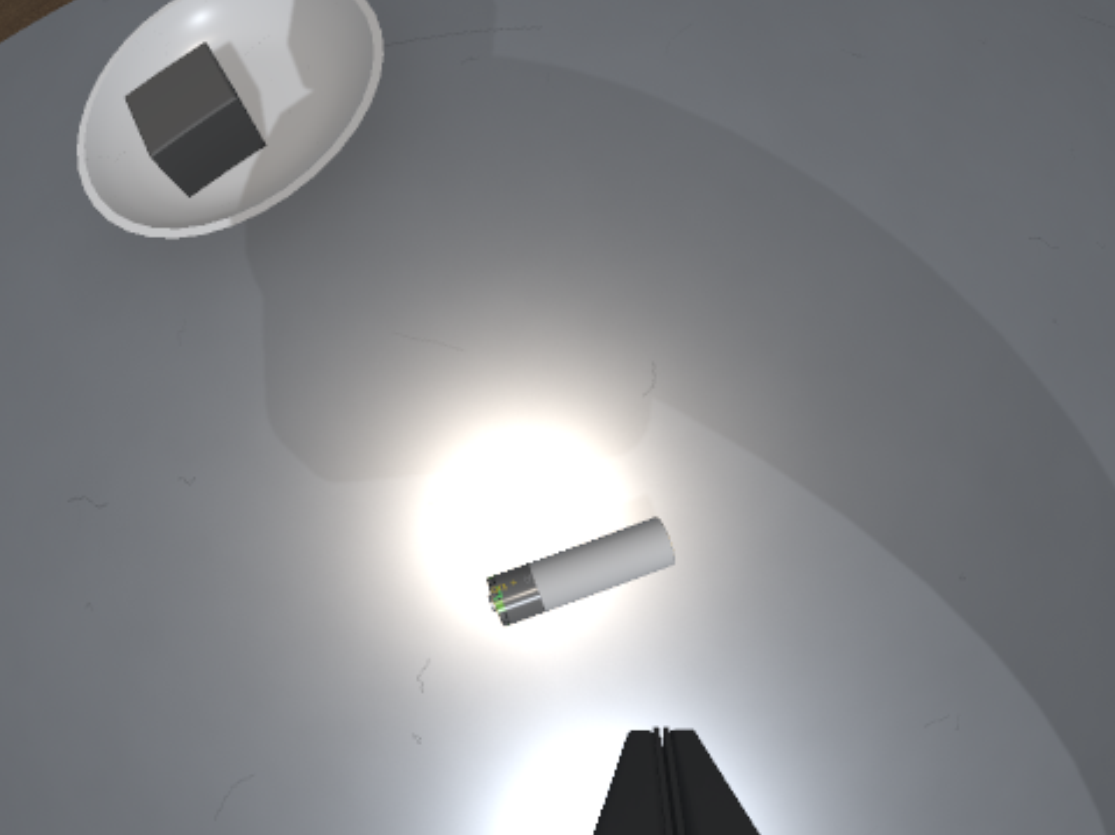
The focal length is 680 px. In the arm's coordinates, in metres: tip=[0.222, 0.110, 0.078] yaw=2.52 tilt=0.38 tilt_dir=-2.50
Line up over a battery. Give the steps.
Battery: at (580, 571)
Spot straight below the gripper: (597, 648)
Error right in the picture ≈ -0.005 m
Error up in the picture ≈ 0.023 m
Picture right, in the arm's axes = (cos(yaw), sin(yaw)) = (cos(2.52), sin(2.52)) = (-0.813, 0.582)
Picture up, in the arm's axes = (-sin(yaw), cos(yaw)) = (-0.582, -0.813)
Move = error right × picture right + error up × picture up = -0.005 × (-0.813, 0.582) + 0.023 × (-0.582, -0.813) = (-0.009, -0.022) m
New position = tip + move = (0.222, 0.110) + (-0.009, -0.022) = (0.213, 0.088) m
Distance to move = √((-0.009)² + (-0.022)²) = 0.024 m
Lined up before the move (within 0.02 m)? 0.024 ≥ 0.02, so no
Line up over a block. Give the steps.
Block: at (194, 122)
Spot straight below the gripper: (597, 648)
Error right in the picture ≈ -0.116 m
Error up in the picture ≈ 0.148 m
Picture right, in the arm's axes = (cos(yaw), sin(yaw)) = (cos(2.52), sin(2.52)) = (-0.813, 0.582)
Picture up, in the arm's axes = (-sin(yaw), cos(yaw)) = (-0.582, -0.813)
Move = error right × picture right + error up × picture up = -0.116 × (-0.813, 0.582) + 0.148 × (-0.582, -0.813) = (0.008, -0.188) m
New position = tip + move = (0.222, 0.110) + (0.008, -0.188) = (0.230, -0.078) m
Distance to move = √(0.008² + (-0.188)²) = 0.188 m
Lined up before the move (within 0.02 m)? 0.188 ≥ 0.02, so no
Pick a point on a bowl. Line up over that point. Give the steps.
Bowl: at (280, 73)
Spot straight below the gripper: (597, 648)
Error right in the picture ≈ -0.105 m
Error up in the picture ≈ 0.186 m
Picture right, in the arm's axes = (cos(yaw), sin(yaw)) = (cos(2.52), sin(2.52)) = (-0.813, 0.582)
Picture up, in the arm's axes = (-sin(yaw), cos(yaw)) = (-0.582, -0.813)
Move = error right × picture right + error up × picture up = -0.105 × (-0.813, 0.582) + 0.186 × (-0.582, -0.813) = (-0.023, -0.212) m
New position = tip + move = (0.222, 0.110) + (-0.023, -0.212) = (0.199, -0.102) m
Distance to move = √((-0.023)² + (-0.212)²) = 0.213 m
Lined up before the move (within 0.02 m)? 0.213 ≥ 0.02, so no
